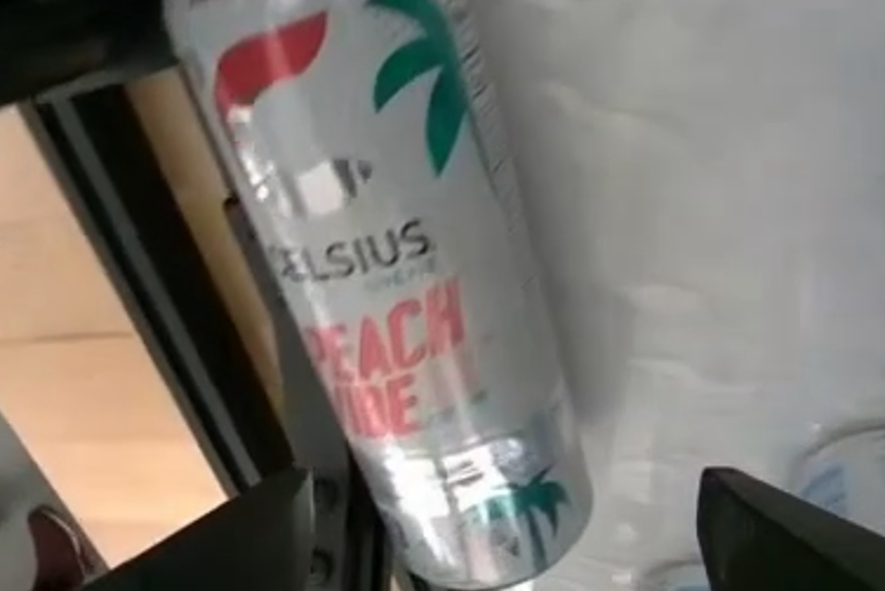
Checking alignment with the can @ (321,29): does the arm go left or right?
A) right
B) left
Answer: B
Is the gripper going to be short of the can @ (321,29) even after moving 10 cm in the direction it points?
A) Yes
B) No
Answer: B
